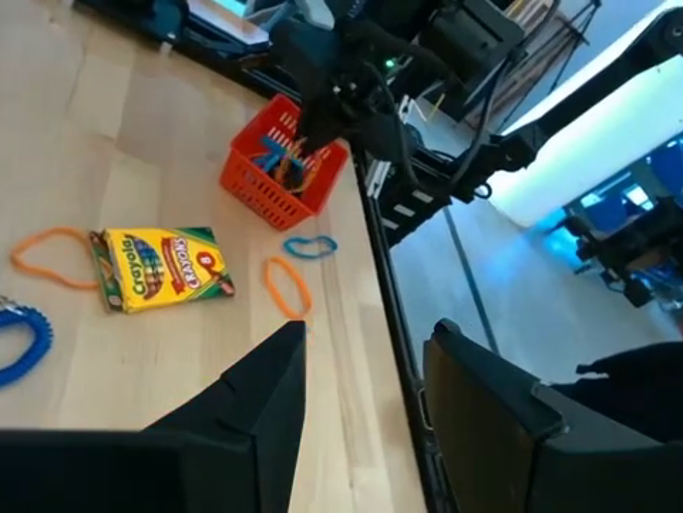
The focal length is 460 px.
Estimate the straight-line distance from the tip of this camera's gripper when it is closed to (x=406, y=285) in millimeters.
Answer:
1923

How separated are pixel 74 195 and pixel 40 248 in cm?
5.7

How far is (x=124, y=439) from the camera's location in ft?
0.114

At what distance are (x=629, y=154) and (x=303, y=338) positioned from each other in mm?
3249

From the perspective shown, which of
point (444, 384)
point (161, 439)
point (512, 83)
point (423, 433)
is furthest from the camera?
point (512, 83)

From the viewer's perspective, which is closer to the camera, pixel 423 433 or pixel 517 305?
pixel 423 433

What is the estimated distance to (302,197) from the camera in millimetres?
520

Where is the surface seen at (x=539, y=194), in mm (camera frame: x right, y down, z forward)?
(1298, -406, 3089)

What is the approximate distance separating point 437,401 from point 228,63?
0.562m

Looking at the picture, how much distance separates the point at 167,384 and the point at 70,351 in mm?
68

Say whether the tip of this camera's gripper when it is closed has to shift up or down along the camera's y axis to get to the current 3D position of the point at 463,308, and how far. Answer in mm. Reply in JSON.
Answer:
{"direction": "down", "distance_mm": 226}

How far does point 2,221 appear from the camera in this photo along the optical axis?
30.8 centimetres

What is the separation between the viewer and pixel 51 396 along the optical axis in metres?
0.273

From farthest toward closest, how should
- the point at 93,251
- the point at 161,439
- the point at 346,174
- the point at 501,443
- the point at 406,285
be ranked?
the point at 406,285, the point at 346,174, the point at 93,251, the point at 501,443, the point at 161,439

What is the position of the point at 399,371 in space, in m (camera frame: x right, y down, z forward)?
(0.061, 0.123, 0.497)

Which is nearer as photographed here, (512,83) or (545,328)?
(545,328)

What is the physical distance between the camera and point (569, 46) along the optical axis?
3.060m

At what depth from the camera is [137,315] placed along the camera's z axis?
33.7 cm

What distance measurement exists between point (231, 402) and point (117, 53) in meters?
0.517

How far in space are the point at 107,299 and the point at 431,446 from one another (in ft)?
1.080

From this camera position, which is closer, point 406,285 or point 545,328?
point 406,285

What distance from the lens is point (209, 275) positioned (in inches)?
15.09

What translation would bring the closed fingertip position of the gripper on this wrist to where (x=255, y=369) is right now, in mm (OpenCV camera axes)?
(-19, -1, -33)

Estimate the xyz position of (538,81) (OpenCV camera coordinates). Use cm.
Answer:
(134.2, -119.1, 321.5)

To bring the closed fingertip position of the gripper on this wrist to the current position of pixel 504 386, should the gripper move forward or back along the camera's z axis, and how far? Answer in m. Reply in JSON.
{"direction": "back", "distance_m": 0.036}

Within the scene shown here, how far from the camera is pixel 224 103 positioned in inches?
21.34

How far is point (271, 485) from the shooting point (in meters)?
0.068
